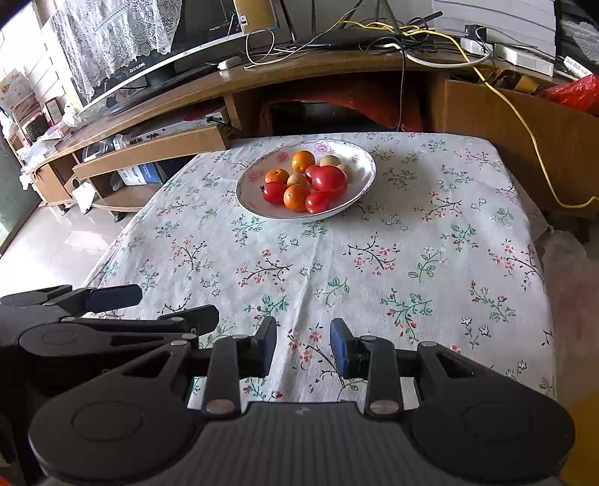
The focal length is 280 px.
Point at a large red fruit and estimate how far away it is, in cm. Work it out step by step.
Location: (329, 179)
Edges: (317, 170), (343, 192)
Size in pixels = sqrt((343 - 317)^2 + (192 - 170)^2) = 34 px
Actual size ≈ 4.0 cm
Depth = focal length * actual size / size in pixels = 280 * 4.0 / 34 = 32.9 cm
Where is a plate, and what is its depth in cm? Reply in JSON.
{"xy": [350, 154], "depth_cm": 36.7}
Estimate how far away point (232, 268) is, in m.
0.305
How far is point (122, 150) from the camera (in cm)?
58.3
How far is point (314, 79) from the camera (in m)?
0.524
